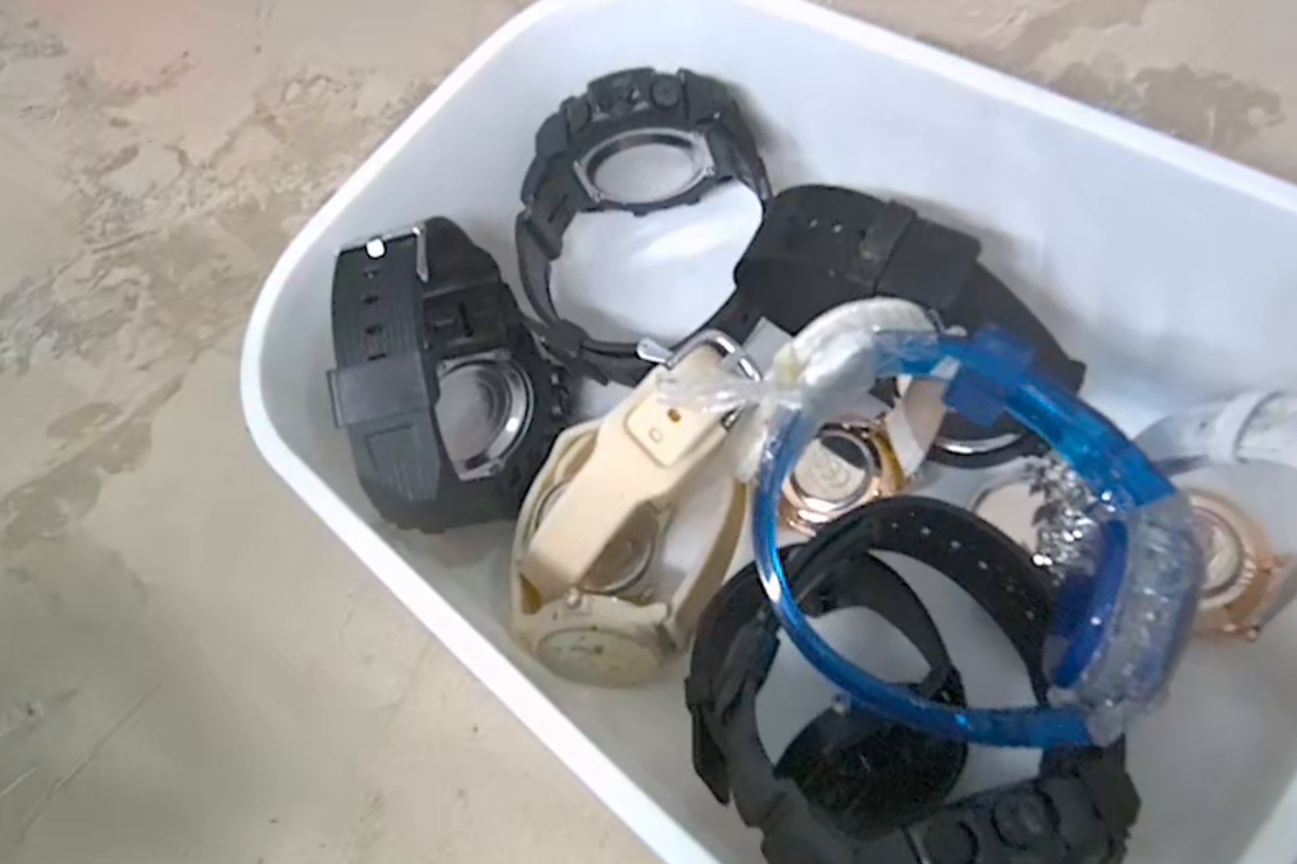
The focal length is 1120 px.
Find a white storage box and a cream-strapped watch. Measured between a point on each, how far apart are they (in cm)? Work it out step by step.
White storage box: at (1201, 278), depth ≈ 23.9 cm
Cream-strapped watch: at (628, 526), depth ≈ 24.8 cm
Gap in the image plane ≈ 13.3 cm
Depth gap = 24.8 − 23.9 = 0.9 cm
Straight-line distance = √(gap in the image plane² + depth gap²) = √(13.3² + 0.9²) = 13.3 cm
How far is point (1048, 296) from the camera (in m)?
0.277
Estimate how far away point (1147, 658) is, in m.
0.188
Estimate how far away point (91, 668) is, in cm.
33.2
